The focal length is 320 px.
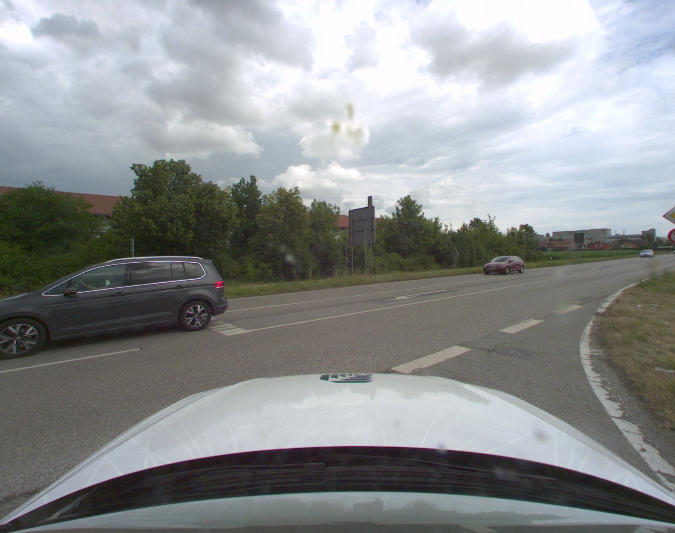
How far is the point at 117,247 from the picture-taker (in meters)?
21.1

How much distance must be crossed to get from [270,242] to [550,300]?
19983 millimetres

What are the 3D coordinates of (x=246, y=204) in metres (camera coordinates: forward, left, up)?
(30.46, 8.70, 5.88)

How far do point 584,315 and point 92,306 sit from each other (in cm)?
1040

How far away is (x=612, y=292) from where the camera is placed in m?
11.4

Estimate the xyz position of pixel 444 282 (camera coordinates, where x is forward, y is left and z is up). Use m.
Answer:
(18.40, -6.19, -0.91)

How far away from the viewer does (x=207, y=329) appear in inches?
289

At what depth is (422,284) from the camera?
1754 centimetres

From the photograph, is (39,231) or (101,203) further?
(101,203)

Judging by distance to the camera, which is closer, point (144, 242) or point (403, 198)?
point (144, 242)

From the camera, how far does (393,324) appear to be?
277 inches

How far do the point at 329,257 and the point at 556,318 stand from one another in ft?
64.4

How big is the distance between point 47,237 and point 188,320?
2331 cm

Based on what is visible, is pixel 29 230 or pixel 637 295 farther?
pixel 29 230

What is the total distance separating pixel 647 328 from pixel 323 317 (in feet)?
21.6

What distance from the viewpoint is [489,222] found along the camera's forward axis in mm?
46787

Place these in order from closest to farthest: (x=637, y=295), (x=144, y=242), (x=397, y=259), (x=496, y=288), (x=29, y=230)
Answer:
(x=637, y=295) → (x=496, y=288) → (x=144, y=242) → (x=29, y=230) → (x=397, y=259)

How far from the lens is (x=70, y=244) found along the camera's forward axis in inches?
815

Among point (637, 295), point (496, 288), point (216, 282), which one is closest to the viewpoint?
point (216, 282)

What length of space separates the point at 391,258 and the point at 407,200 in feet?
25.4

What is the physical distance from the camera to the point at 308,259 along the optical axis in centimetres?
2491

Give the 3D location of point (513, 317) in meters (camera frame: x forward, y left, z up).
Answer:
(7.43, -4.10, -1.17)

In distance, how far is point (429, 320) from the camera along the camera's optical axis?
7.36m
